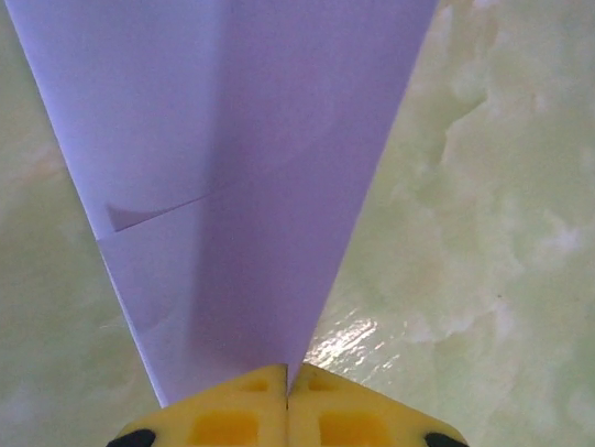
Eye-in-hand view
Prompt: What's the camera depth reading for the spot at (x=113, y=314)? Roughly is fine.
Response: approx. 0.09 m

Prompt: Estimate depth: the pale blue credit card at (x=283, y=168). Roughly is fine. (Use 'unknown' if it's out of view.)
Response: unknown

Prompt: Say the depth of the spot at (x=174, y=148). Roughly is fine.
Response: approx. 0.09 m

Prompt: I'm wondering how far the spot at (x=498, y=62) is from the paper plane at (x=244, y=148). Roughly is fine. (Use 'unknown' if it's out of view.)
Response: approx. 0.09 m

